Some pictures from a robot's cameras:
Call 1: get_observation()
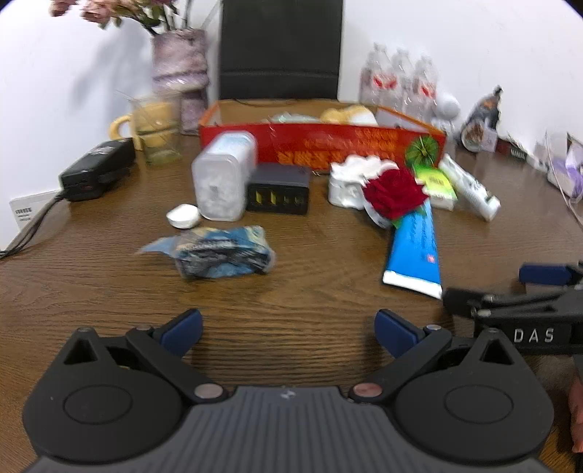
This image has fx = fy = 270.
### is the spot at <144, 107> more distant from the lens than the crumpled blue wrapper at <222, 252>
Yes.

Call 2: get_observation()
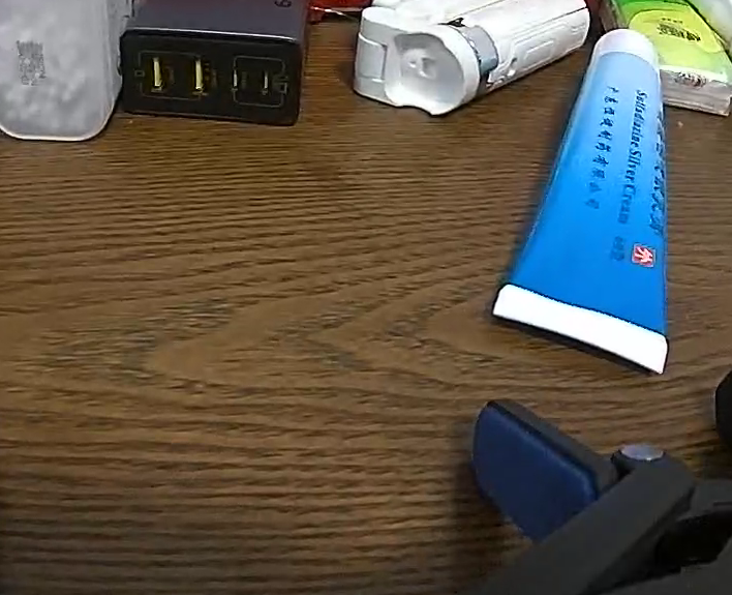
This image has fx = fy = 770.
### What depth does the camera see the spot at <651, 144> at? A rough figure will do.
23 cm.

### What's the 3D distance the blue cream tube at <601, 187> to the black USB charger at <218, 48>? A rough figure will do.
12 cm.

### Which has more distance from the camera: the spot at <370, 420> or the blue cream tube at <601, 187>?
The blue cream tube at <601, 187>.

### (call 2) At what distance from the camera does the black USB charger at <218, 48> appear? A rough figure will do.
23 cm.

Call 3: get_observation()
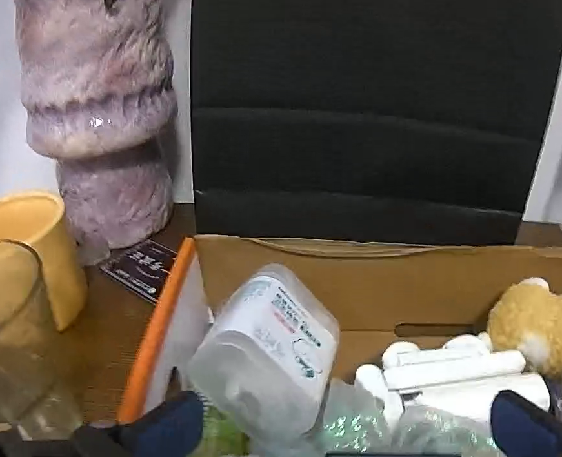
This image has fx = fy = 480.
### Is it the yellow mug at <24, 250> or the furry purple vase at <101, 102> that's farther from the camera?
The furry purple vase.

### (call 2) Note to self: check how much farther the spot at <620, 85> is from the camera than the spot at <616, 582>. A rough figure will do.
17 cm.

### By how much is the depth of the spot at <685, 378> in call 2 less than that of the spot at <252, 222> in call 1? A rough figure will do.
6 cm.

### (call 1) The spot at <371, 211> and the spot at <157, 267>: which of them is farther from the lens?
The spot at <371, 211>.

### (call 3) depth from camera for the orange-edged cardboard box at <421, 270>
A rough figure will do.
29 cm.

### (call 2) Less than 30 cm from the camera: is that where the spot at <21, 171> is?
Yes.

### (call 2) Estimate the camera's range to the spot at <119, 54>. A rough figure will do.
23 cm.

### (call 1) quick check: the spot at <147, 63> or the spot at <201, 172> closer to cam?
The spot at <201, 172>.

